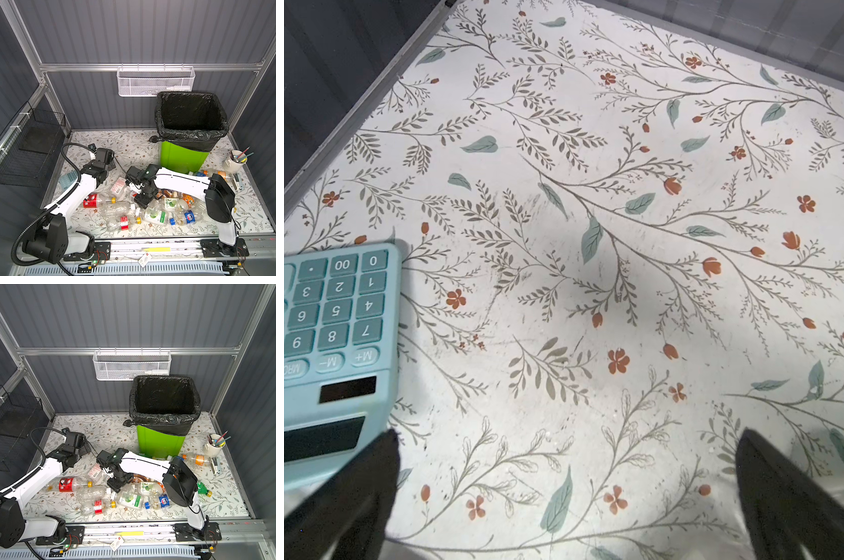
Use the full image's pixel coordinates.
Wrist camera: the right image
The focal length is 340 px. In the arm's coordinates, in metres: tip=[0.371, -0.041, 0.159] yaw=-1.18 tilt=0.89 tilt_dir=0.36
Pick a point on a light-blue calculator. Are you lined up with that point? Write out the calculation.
Light-blue calculator: pixel (291, 363)
Where the gripper would land if it went straight down: (555, 435)
Gap right in the picture ≈ -0.165 m
Gap up in the picture ≈ 0.040 m
Picture right, in the arm's axes = (cos(yaw), sin(yaw)) = (cos(-1.18), sin(-1.18)) = (0.381, -0.925)
Picture up, in the arm's axes = (-sin(yaw), cos(yaw)) = (0.925, 0.381)
Move = gap right · picture right + gap up · picture up = -0.165 · (0.381, -0.925) + 0.040 · (0.925, 0.381) = (-0.026, 0.168) m
New position = tip + move = (0.371, -0.041) + (-0.026, 0.168) = (0.345, 0.127) m
Distance to move = √((-0.026)² + 0.168²) = 0.170 m
Lined up (within 0.02 m)? 0.170 ≥ 0.02, so no
